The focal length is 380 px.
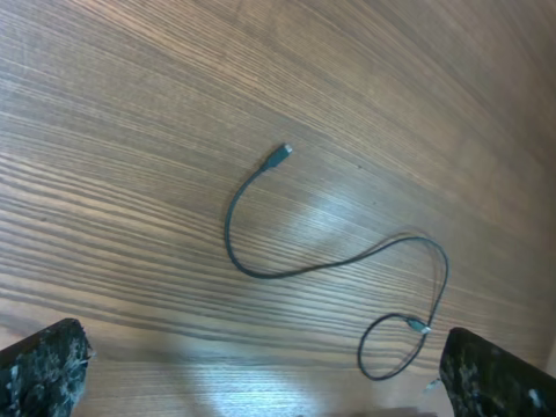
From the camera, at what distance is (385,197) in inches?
18.95

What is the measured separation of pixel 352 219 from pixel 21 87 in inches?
13.82

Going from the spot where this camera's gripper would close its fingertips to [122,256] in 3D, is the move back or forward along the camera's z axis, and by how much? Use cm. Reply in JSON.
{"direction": "forward", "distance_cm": 22.4}

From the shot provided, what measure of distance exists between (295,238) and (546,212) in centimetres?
58.8

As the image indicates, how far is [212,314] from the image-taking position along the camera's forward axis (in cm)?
37.7

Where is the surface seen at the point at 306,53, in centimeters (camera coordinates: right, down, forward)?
(2.9, -15.7, 38.3)

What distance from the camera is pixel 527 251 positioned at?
28.23 inches

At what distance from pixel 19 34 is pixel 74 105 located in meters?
0.06

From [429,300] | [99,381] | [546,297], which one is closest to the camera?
[99,381]

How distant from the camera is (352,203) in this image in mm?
452

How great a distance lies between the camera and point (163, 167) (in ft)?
1.07

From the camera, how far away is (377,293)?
0.51 metres

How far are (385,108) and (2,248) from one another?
1.341 ft

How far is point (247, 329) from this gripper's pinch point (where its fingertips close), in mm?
324

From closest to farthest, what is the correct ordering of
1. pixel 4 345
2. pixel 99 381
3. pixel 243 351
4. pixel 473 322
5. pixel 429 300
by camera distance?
pixel 4 345, pixel 99 381, pixel 243 351, pixel 429 300, pixel 473 322

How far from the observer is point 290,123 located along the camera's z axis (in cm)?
38.6

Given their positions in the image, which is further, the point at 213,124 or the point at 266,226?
the point at 266,226

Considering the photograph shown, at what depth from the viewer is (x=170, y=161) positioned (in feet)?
1.07

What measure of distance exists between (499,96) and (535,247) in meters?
0.33

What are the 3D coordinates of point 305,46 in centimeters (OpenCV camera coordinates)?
(2.7, -16.3, 38.0)

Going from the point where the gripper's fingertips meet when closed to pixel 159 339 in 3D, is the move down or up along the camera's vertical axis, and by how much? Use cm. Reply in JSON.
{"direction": "down", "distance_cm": 9.0}

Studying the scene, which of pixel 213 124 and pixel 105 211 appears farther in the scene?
pixel 213 124

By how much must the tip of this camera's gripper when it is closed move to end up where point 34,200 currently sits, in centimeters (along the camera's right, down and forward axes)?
(-18.1, -4.0, 18.2)

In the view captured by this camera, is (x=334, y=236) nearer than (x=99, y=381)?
No

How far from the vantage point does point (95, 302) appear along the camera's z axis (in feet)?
1.03

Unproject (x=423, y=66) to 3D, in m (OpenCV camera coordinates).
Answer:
(0.184, -0.180, 0.478)

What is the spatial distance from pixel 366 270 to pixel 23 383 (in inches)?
17.68
